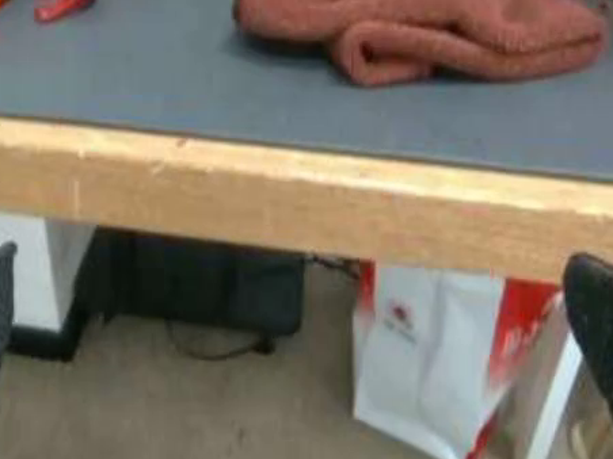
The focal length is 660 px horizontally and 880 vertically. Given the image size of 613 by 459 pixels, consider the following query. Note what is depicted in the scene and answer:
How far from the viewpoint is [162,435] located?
1.073 metres

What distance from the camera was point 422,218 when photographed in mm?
220

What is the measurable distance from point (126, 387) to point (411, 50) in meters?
0.985

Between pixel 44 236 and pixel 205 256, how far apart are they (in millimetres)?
315

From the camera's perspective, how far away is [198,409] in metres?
1.110

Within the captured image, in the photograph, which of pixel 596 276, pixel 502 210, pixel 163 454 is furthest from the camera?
pixel 163 454

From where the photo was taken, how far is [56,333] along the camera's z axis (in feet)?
3.752

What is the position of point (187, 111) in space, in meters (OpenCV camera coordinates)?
(-0.043, -0.031, 0.232)

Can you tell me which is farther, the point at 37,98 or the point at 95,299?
the point at 95,299

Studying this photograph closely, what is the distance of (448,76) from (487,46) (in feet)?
0.053

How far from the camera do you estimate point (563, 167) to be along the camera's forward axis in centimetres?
22.5

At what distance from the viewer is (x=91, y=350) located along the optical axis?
1.180 meters

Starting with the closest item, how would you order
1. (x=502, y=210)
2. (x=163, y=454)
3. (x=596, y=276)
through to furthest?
(x=596, y=276) < (x=502, y=210) < (x=163, y=454)

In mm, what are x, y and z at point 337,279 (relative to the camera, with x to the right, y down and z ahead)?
(55, 76, 1334)

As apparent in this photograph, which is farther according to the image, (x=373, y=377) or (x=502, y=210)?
(x=373, y=377)

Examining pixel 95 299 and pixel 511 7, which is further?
pixel 95 299

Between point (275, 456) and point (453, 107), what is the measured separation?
881 millimetres

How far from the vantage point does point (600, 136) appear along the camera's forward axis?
24.0 centimetres

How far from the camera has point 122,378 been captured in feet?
3.755

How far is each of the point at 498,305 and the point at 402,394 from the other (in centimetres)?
21.5

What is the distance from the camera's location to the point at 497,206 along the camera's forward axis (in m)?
0.216

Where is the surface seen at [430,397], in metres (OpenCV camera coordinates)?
(0.189, 0.198, 1.056)

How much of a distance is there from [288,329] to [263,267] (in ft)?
0.374
